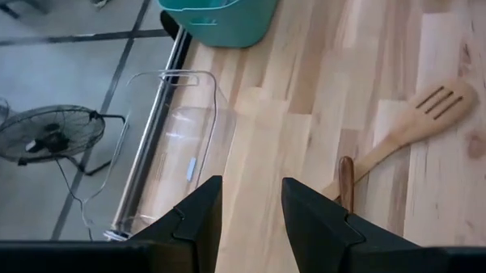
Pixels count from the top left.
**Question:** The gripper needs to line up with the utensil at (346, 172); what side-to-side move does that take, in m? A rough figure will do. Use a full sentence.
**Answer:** The side-to-side move that centers the gripper on the utensil at (346, 172) is 0.15 m to the right.

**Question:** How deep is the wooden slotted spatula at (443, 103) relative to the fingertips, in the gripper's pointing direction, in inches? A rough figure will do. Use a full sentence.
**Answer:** Looking down the gripper's axis, the fingertips are behind the wooden slotted spatula at (443, 103) by 9 in.

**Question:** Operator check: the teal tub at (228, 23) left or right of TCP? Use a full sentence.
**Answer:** With the gripper as reference, the teal tub at (228, 23) sits to the left.

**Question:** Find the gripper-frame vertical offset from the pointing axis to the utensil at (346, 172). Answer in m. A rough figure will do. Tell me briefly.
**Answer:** It's 0.10 m down.

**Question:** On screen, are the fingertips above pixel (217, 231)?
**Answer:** Yes.

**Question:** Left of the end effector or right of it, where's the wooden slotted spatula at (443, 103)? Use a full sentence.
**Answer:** With respect to the fingers, the wooden slotted spatula at (443, 103) is located on the right.

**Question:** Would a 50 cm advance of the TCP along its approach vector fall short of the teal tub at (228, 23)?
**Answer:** no

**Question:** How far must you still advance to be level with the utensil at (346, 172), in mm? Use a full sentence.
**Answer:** Along the tool axis, the utensil at (346, 172) sits beyond the tool tip by 221 mm.

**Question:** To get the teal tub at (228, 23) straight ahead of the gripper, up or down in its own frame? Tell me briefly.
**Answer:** Move up.

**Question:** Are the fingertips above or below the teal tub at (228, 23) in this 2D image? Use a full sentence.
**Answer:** In the 2D image, the fingertips are below the teal tub at (228, 23).

